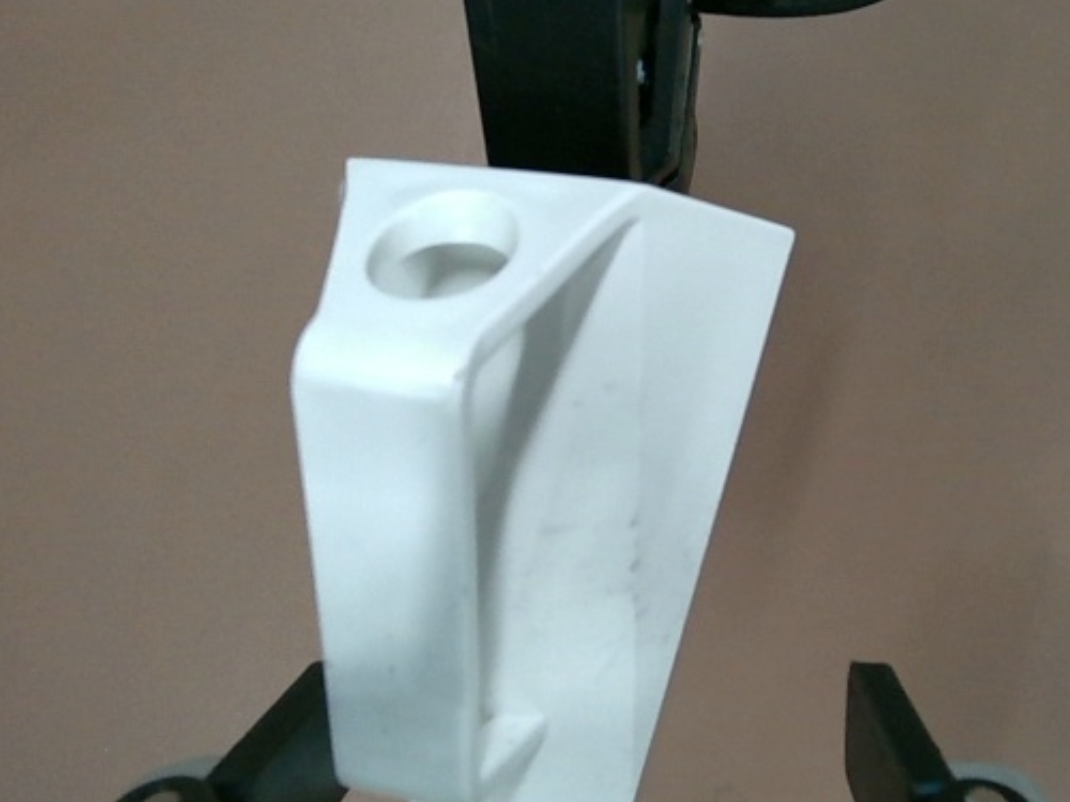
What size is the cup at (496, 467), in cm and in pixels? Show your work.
Real span ≈ 10.4 cm
Edge pixels: (405, 798), (577, 178)
Span in pixels = sqrt((577 - 405)^2 + (798 - 178)^2) = 643 px
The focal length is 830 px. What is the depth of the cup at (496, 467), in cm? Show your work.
Distance = focal length * real span / span in pixels = 830 * 10.4 / 643 = 13.4 cm
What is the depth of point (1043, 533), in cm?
55.5
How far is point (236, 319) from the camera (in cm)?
49.9
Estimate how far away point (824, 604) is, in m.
0.53
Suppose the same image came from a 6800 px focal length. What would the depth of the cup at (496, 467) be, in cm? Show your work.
Distance = focal length * real span / span in pixels = 6800 * 10.4 / 643 = 110.0 cm
